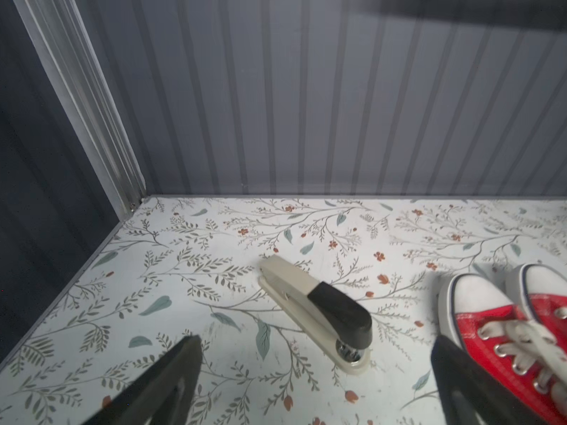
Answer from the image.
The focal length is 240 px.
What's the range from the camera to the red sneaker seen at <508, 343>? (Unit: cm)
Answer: 22 cm
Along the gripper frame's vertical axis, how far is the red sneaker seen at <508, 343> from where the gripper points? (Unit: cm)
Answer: down 11 cm
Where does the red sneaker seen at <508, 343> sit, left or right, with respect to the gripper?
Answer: right
